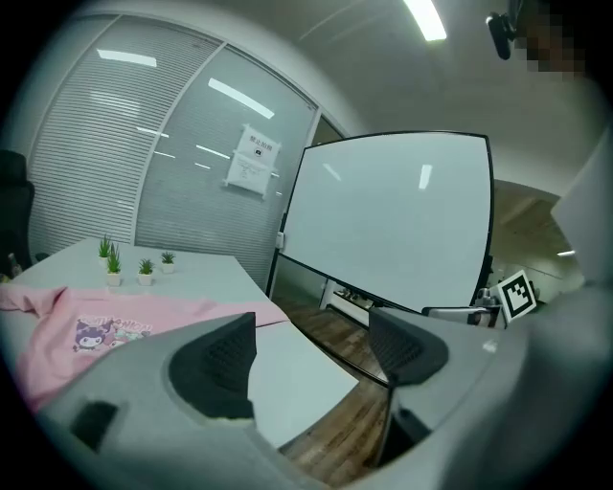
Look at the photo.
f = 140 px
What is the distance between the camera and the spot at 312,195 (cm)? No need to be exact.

96 cm

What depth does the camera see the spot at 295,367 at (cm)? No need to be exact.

27 cm

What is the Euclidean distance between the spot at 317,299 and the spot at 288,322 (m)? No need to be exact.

1.76 m

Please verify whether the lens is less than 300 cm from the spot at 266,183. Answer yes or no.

Yes

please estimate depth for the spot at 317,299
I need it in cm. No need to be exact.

208 cm

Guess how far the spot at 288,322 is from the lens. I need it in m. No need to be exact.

0.44 m

